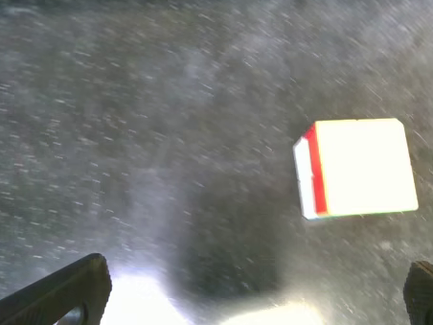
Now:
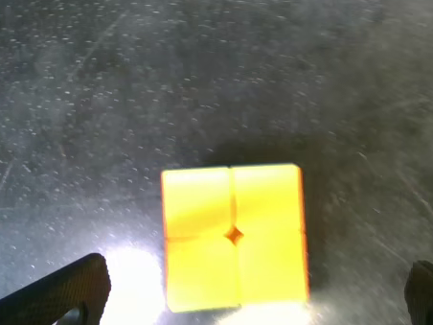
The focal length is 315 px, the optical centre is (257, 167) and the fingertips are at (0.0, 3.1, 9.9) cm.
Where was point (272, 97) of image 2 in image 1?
[353, 93]
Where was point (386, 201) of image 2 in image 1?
out of view
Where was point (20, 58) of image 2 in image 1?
[174, 63]
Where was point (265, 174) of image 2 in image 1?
[382, 125]
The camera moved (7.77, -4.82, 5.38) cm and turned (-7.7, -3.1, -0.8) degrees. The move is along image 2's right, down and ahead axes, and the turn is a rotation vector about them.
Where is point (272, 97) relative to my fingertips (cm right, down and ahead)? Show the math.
Same point in image 1: (353, 93)
Lens distortion: small
Corrected for the turn = (353, 93) rotated by (7.7, 3.1, 0.8) degrees = (378, 46)
Parallax in x = 378 − 272 = 106 px
Pixels from centre = 378 − 257 = 121 px
Depth = (focal length × move right − pixels from centre × move ahead) / parallax = (315 × 7.77 − 121 × 5.38) / 106 = (2447.55 − 650.98) / 106 = 1796.57 / 106 = 16.9 cm
Right of the camera = (x − centre x) × depth / focal length = (272 − 257) × 16.9 / 315 = 0.8 cm
Down from the camera = (y − centre y) × depth / focal length = (97 − 167) × 16.9 / 315 = -3.8 cm
Offset = (right, down, depth) − fingertips = (0.8, -3.8, 16.9) − (0.0, 3.1, 9.9) = (0.8, -6.9, 7.0) cm
Is that point where the fingertips would close? no
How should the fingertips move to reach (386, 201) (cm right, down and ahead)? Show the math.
Same point in image 1: out of view, so can't triangulate
Depth ≈ 17.0 cm
Right of the camera = (x − centre x) × depth / focal length = (386 − 257) × 17.0 / 315 = 7.0 cm
Down from the camera = (y − centre y) × depth / focal length = (201 − 167) × 17.0 / 315 = 1.8 cm
Offset = (right, down, depth) − fingertips = (7.0, 1.8, 17.0) − (0.0, 3.1, 9.9) = (7.0, -1.3, 7.1) cm
Is that point where the fingertips would close? no
